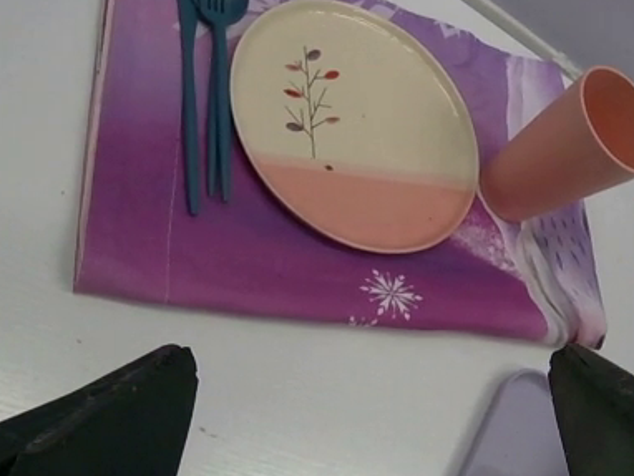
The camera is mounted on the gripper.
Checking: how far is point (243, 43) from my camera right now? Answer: Approximately 462 mm.
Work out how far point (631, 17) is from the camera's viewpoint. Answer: Approximately 628 mm.
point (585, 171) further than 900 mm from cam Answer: No.
